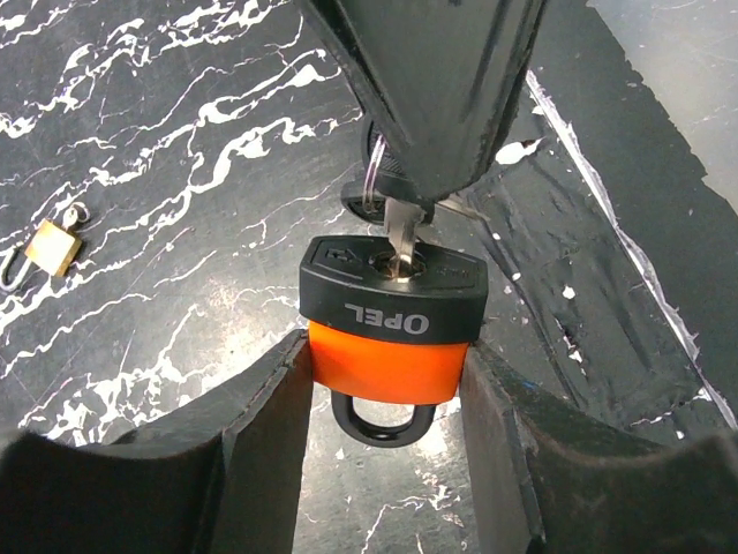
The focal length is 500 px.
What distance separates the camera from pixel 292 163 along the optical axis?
0.340 metres

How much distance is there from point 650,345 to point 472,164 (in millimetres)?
216

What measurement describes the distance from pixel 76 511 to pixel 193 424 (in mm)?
37

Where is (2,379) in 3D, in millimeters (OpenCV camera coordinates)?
(-273, 76, 381)

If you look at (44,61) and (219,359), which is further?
(44,61)

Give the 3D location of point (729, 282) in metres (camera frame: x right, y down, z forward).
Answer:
(0.186, 0.003, 0.246)

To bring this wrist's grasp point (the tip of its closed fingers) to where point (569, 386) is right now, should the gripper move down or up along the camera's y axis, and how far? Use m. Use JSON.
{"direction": "down", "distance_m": 0.040}

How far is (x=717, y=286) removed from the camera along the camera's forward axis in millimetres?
248

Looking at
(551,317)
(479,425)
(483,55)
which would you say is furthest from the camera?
(551,317)

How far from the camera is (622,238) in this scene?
0.267 m

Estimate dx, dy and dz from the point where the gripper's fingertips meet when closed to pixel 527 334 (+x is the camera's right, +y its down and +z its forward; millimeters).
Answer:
(85, 13, 130)

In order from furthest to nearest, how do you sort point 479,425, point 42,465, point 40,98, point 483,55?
point 40,98, point 479,425, point 483,55, point 42,465

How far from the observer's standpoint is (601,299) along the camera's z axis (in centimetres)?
26.7

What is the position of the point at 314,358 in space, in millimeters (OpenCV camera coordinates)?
(-15, 22, 137)

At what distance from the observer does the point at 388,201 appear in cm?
12.0

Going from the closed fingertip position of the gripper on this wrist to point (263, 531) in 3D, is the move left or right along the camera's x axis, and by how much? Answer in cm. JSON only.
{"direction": "left", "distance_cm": 2.4}

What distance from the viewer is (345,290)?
0.118m

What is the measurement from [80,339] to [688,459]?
1.324 ft

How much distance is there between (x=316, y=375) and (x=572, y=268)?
0.190 metres

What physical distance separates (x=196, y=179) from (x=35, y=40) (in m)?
0.227

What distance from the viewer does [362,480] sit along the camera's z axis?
11.26 inches

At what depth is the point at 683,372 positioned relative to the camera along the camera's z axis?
0.247m

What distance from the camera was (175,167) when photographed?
1.211 feet

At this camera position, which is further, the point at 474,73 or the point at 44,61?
the point at 44,61

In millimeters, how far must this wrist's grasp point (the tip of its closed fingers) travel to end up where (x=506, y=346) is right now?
154

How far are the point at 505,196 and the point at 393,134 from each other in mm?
218
